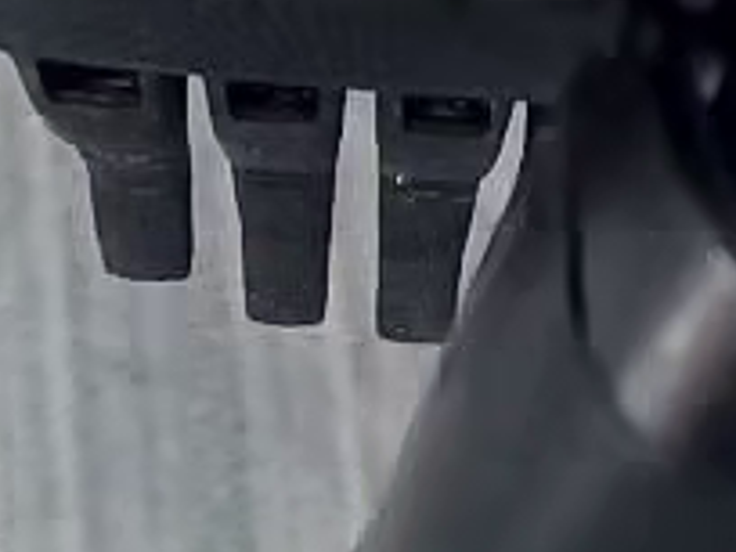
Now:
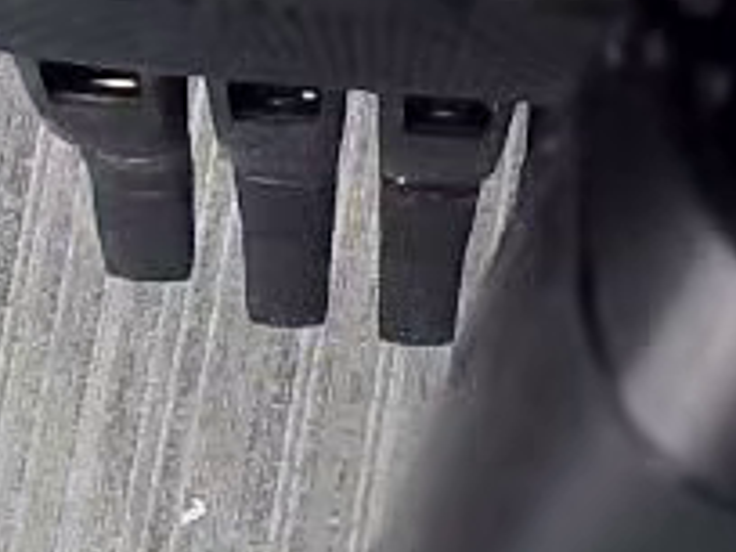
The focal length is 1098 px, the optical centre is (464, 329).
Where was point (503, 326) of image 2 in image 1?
on the gripper
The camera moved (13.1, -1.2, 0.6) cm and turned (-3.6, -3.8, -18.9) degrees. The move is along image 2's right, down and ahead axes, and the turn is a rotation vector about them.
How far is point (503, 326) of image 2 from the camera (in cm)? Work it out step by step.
In image 1: it moves with the camera, so can't triangulate
Depth by eye ≈ 5.9 cm
